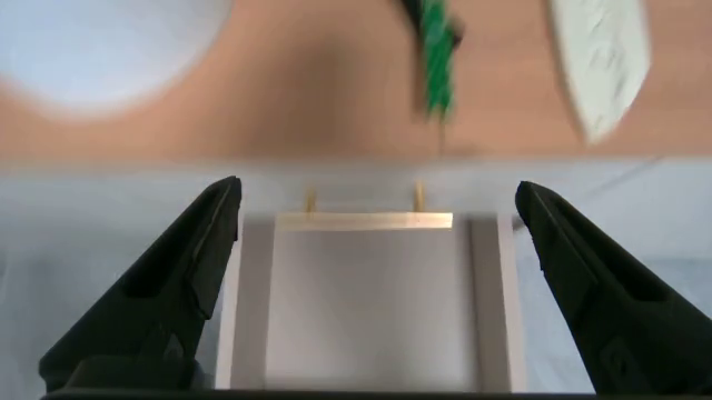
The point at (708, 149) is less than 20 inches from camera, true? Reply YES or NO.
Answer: YES
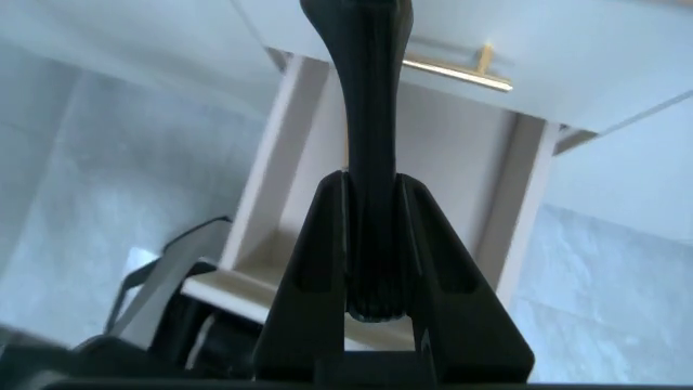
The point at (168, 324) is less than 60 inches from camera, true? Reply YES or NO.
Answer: YES
